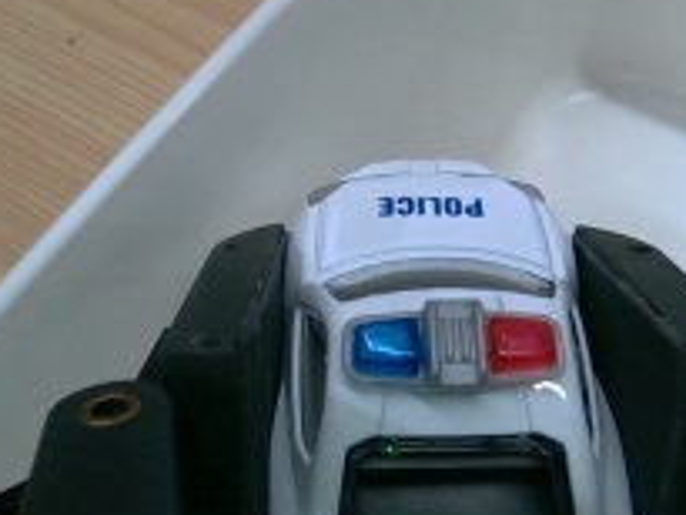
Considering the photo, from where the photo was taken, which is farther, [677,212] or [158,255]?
[677,212]

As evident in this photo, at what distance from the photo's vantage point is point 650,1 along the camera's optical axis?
0.557 ft

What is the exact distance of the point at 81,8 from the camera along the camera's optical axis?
0.799ft

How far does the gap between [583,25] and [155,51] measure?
13.0 centimetres

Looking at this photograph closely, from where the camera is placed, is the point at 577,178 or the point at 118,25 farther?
the point at 118,25

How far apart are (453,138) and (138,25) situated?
126 mm

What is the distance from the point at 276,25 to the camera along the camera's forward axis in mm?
105

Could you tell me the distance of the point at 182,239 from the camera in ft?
0.36

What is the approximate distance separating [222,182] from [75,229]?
0.02 metres

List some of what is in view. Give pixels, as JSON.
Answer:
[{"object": "small white toy police car", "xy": [436, 396]}]

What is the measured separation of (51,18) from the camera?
0.800 feet

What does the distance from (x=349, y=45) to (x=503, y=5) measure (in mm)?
49

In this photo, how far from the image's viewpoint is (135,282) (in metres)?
0.11

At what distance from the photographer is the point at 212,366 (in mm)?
71

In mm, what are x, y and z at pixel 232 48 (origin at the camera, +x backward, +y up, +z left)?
(-102, 29, 15)

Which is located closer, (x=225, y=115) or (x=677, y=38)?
(x=225, y=115)

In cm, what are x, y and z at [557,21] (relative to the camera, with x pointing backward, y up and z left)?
(-17.2, 5.7, -5.1)

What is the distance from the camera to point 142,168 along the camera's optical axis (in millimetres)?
98
